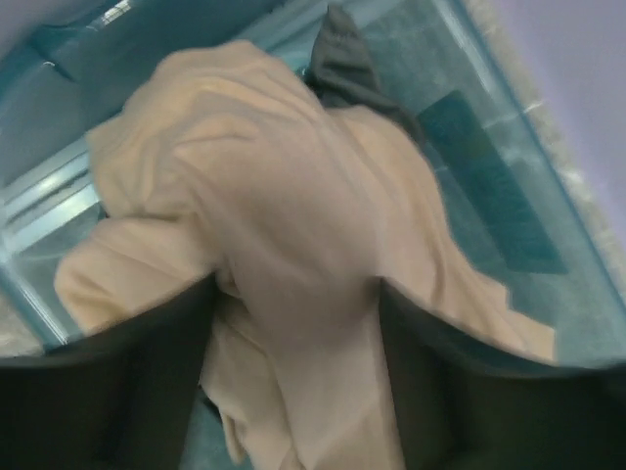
For my depth test, please say which of the dark cloth at (346, 63) and the tan t-shirt at (284, 216) is the farther object. Answer: It would be the dark cloth.
How far does the camera sit from point (310, 14)? Answer in metres. Answer: Around 0.252 metres.
Please give distance of point (310, 14) from the dark cloth at (346, 63). Answer in metres. Answer: About 0.050 metres apart.
How much is the distance from the tan t-shirt at (284, 216) to point (425, 101)? Answer in metres. Answer: Around 0.169 metres, point to point.
For this image, determine the depth of point (51, 329). Answer in metres. Answer: That's 0.249 metres.
What is the depth value of point (525, 146)? Answer in metres. Answer: The depth is 0.200 metres.
In this photo, does point (293, 221) lie less than 0.2 metres from the point the shot was taken from? Answer: Yes
